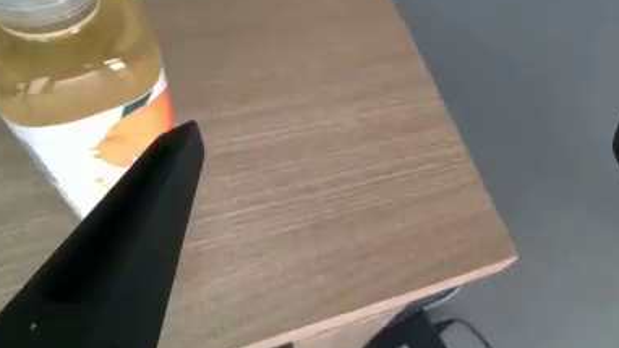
**The spot at pixel (582, 230) — depth?**
The spot at pixel (582, 230) is at a depth of 120.8 centimeters.

**Not the pixel distance, the real one: how far is the spot at pixel (170, 25) from the juice bottle located at (52, 52)?**
Straight-line distance, the spot at pixel (170, 25) to the juice bottle located at (52, 52): 20.9 centimeters.

**Next: depth of the spot at pixel (170, 25) minus depth of the juice bottle located at (52, 52).**
From the viewpoint, the spot at pixel (170, 25) is farther than the juice bottle located at (52, 52) by approximately 19.8 centimeters.

**Is it the spot at pixel (46, 101) or the spot at pixel (141, 195) that's closer to the camera?**
Out of the spot at pixel (46, 101) and the spot at pixel (141, 195), closest to the camera is the spot at pixel (141, 195).

**Checking: how far is the spot at pixel (516, 101) from my camera right now?**
The z-distance from the camera to the spot at pixel (516, 101) is 134.5 centimeters.

